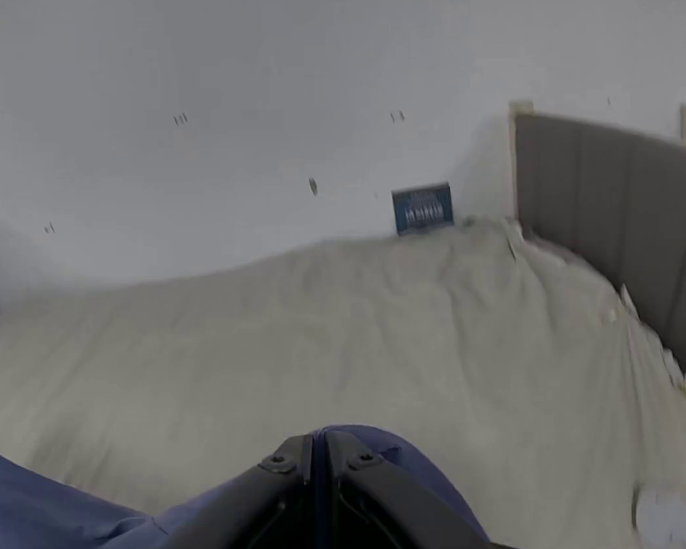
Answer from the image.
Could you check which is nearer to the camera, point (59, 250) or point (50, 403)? Point (50, 403), by the look of it.
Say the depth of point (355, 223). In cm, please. Roughly 112.2 cm.
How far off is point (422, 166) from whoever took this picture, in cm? That's 105.3 cm.
